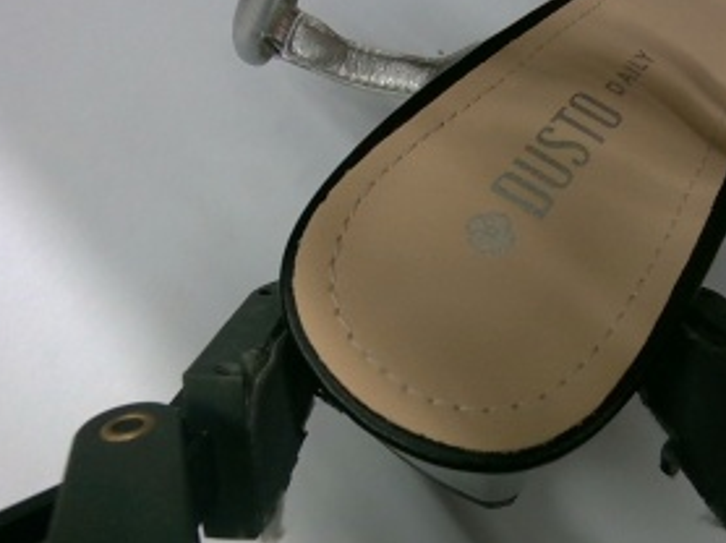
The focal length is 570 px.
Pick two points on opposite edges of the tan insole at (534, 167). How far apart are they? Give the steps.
Real span ≈ 4.8 cm
Endpoints: (463, 79), (656, 320)
Span in pixels = sqrt((656 - 463)^2 + (320 - 79)^2) = 309 px
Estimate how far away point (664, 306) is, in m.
0.077
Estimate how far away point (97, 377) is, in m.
0.139
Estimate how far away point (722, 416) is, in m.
0.074
